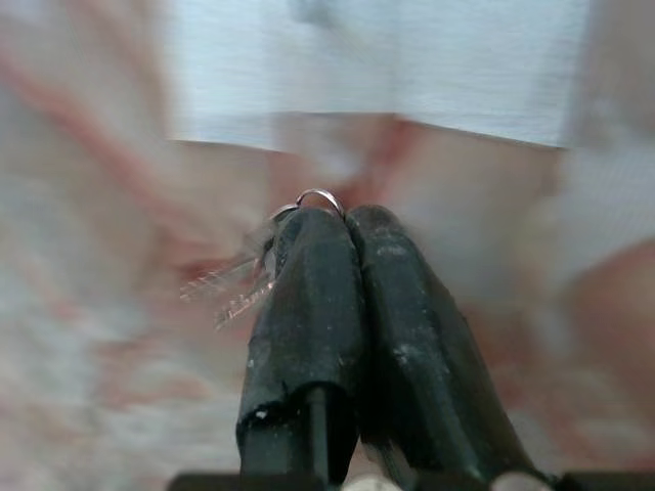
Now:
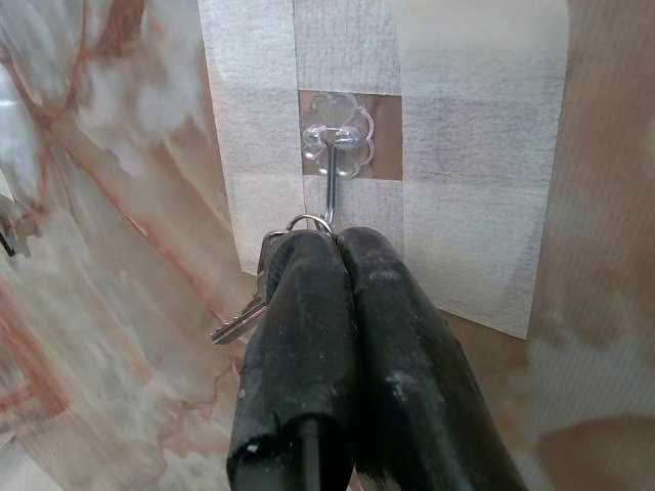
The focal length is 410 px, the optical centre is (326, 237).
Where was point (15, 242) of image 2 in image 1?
out of view
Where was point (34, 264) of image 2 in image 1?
out of view
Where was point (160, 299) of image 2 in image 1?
[83, 197]
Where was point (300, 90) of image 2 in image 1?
out of view
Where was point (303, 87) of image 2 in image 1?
out of view
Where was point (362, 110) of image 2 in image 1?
out of view
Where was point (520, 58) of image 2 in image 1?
out of view
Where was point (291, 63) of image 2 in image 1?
out of view
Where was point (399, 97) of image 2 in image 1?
out of view
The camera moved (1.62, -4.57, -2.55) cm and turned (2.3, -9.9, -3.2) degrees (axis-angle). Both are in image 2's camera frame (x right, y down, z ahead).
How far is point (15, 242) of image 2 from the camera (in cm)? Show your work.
In image 1: out of view, so can't triangulate
Depth by eye ≈ 30.9 cm
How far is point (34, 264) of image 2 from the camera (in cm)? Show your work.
In image 1: out of view, so can't triangulate
Depth by eye ≈ 30.8 cm
